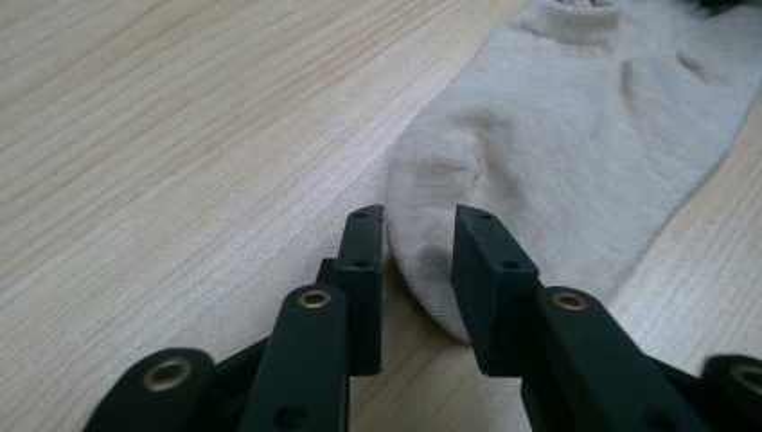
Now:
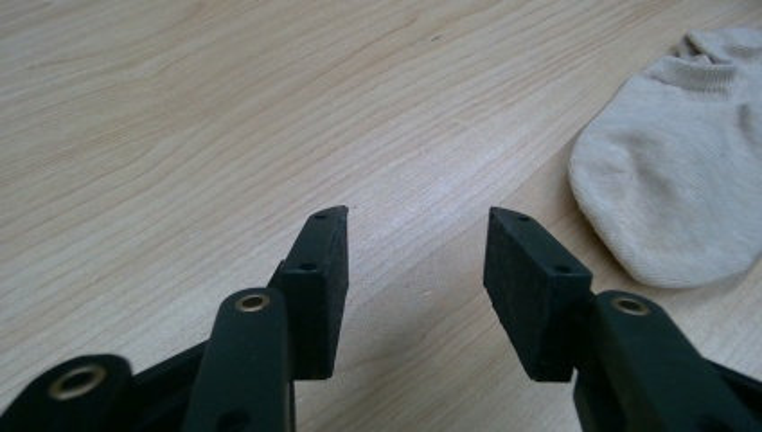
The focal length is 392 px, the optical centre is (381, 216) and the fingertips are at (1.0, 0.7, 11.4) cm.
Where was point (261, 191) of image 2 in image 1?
out of view
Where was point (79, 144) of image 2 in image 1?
out of view
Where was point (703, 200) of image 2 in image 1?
[557, 207]
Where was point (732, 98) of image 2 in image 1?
[615, 52]
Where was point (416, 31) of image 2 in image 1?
out of view
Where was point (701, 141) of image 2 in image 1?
[568, 117]
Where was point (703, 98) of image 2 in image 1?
[581, 53]
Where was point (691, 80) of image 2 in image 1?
[566, 29]
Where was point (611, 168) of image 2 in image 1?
[448, 166]
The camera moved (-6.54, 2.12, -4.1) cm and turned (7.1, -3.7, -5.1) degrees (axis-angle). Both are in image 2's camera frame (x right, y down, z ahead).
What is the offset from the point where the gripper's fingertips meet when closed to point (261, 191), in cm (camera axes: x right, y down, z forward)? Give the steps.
Match in image 1: out of view, so can't triangulate
Estimated depth ≈ 16.8 cm
Right of the camera = (x - centre x) · depth / focal length = (261 - 381) · 16.8 / 392 = -5.1 cm
Down from the camera = (y - centre y) · depth / focal length = (191 - 216) · 16.8 / 392 = -1.1 cm
Offset = (right, down, depth) - fingertips = (-5.1, -1.1, 16.8) - (1.0, 0.7, 11.4) = (-6.1, -1.8, 5.4) cm
Is that point where the fingertips would close? no
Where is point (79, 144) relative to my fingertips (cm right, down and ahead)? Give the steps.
Match in image 1: out of view, so can't triangulate
Estimated depth ≈ 18.3 cm
Right of the camera ≈ -14.3 cm
Down from the camera ≈ -3.4 cm
Offset = (right, down, depth) - fingertips = (-14.3, -3.4, 18.3) - (1.0, 0.7, 11.4) = (-15.3, -4.1, 6.9) cm
Is that point where the fingertips would close? no
